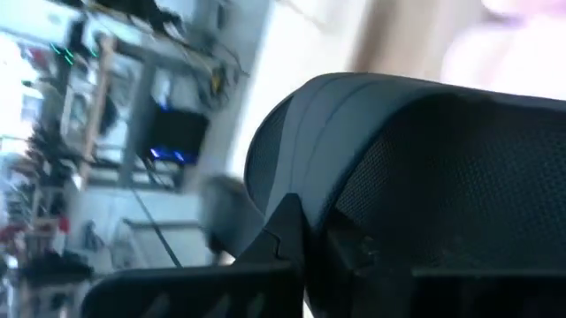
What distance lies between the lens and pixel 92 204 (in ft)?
13.617

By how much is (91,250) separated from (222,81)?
275.8 centimetres

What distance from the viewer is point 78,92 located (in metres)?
2.315

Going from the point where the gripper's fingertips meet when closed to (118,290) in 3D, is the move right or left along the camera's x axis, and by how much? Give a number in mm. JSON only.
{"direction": "left", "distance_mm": 31}

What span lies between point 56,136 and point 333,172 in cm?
299.5

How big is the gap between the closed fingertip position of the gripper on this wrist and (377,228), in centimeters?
3.9

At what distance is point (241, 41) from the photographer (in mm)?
2262

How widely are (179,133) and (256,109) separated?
212.9cm

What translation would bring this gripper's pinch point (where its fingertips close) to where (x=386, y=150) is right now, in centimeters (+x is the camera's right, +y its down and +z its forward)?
(3.3, -2.4, 1.4)

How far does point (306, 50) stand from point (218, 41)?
245.6cm

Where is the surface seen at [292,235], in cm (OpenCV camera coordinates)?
(0.2, 1.9, 7.3)

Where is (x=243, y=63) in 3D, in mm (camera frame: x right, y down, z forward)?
(-322, -758, 2200)

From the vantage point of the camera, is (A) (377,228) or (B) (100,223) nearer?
(A) (377,228)

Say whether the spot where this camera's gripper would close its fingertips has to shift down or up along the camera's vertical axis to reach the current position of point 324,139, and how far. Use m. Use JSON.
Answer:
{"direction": "up", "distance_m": 0.026}

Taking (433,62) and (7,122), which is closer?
(433,62)

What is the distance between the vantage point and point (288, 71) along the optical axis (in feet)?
1.313

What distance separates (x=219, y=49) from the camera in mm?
2519

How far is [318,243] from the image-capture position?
0.085 m

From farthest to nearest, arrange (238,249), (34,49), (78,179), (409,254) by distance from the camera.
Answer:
(34,49) > (78,179) > (238,249) > (409,254)

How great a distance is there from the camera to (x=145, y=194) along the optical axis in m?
3.482

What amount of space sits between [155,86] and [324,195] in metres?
2.615

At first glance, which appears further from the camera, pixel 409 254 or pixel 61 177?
pixel 61 177

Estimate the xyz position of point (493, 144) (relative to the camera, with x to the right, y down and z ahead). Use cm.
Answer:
(8.5, -0.7, 11.5)

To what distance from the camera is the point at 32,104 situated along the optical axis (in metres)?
2.454

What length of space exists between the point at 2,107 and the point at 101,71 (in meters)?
1.216

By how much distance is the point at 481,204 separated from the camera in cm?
11.9

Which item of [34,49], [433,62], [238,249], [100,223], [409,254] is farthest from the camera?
[100,223]
